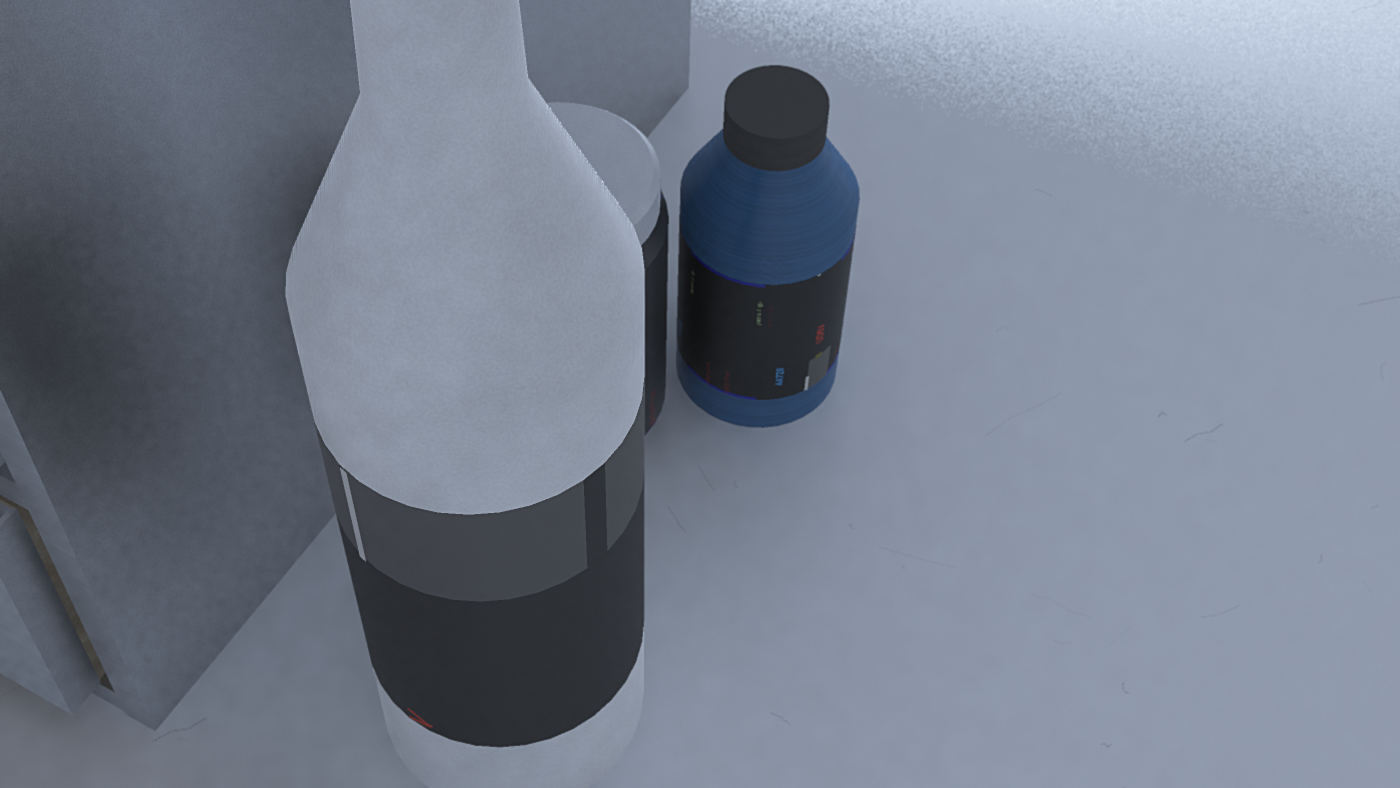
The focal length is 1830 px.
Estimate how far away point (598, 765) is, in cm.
51.4
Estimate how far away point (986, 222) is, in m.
0.657
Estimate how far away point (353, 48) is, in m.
0.471
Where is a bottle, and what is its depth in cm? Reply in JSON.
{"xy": [765, 254], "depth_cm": 53.2}
